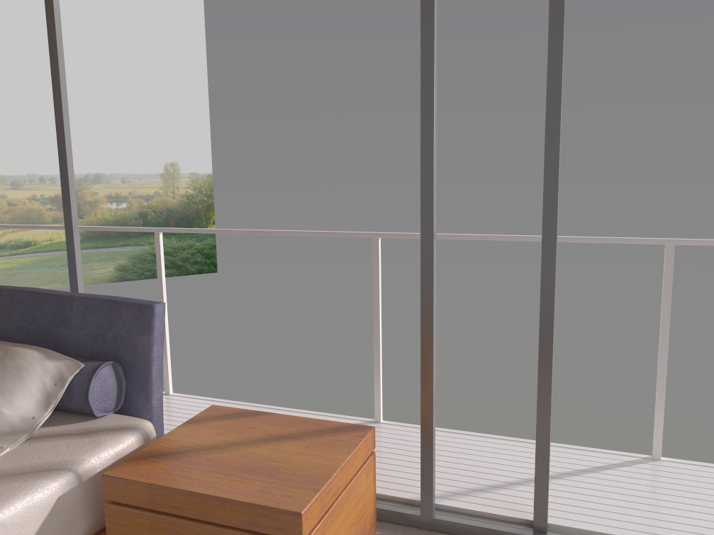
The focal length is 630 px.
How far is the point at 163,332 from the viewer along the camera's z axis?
2.30m

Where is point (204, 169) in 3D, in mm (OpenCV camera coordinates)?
(-5464, -3508, 22536)

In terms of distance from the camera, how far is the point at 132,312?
7.47 ft

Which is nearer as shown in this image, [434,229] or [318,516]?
[318,516]

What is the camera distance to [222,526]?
166 centimetres

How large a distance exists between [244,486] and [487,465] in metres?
1.47

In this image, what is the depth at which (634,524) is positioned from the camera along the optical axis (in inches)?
92.4

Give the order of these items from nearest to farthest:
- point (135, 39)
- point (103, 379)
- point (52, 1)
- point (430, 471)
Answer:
point (103, 379) → point (430, 471) → point (52, 1) → point (135, 39)

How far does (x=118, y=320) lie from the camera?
230 cm

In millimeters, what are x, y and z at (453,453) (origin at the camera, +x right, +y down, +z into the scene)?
(452, 874, 2949)

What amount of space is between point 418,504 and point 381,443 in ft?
1.83

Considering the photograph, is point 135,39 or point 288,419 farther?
point 135,39

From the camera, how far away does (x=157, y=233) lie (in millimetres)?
3633

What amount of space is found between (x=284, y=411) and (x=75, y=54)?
20.1 m

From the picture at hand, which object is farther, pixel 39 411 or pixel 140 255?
pixel 140 255

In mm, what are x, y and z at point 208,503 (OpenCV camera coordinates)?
(-392, 622, 1654)

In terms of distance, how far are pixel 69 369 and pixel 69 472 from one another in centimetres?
45

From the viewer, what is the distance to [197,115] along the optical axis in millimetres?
22164

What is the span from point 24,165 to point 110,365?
20.2 m

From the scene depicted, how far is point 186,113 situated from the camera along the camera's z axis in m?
22.0

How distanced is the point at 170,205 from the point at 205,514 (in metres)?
21.5

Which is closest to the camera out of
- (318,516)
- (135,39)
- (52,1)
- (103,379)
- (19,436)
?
(318,516)

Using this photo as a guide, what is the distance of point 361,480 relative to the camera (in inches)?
77.5
